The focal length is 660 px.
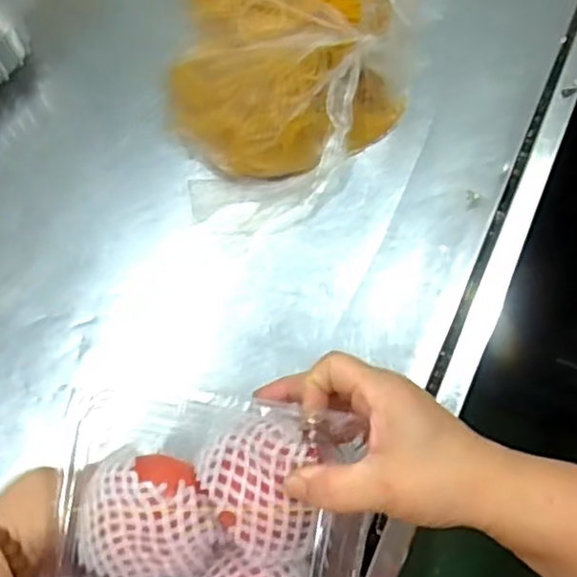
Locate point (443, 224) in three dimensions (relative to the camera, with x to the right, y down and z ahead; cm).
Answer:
(12.7, -5.3, 54.5)

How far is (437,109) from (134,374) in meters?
0.347

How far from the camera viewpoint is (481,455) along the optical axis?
1.109 feet

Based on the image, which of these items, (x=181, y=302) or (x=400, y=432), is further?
(x=181, y=302)

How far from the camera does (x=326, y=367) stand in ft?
1.218

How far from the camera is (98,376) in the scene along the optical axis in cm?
49.9

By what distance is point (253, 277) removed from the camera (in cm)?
52.4

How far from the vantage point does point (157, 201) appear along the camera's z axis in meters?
0.545

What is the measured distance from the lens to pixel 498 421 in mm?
1187

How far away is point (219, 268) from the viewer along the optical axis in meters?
0.526

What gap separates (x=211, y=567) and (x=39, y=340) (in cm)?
22.9

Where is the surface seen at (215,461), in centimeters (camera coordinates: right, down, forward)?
(-4.2, 9.9, 37.2)

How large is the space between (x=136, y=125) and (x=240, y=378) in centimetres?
24.0

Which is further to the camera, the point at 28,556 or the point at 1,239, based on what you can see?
the point at 1,239

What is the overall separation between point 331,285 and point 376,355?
66 mm

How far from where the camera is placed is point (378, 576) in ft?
1.481

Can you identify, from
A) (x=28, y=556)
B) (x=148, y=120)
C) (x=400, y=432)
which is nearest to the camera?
(x=400, y=432)

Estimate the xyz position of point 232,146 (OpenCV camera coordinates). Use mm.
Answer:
(-45, -113, 523)

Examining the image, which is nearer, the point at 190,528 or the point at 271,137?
the point at 190,528

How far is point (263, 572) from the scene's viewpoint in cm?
37.7

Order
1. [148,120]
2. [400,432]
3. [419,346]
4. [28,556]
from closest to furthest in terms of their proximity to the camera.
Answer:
[400,432], [28,556], [419,346], [148,120]

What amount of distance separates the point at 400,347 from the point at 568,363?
64.8cm

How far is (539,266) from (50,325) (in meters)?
0.795
